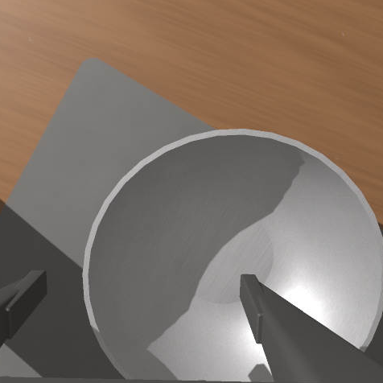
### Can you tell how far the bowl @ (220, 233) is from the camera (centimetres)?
24.3 cm

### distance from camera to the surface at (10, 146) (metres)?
0.238 m

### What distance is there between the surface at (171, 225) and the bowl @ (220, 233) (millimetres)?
32 mm

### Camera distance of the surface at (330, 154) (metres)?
0.244 m

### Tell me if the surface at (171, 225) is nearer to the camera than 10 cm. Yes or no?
No

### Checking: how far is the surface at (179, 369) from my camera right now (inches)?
8.8 in

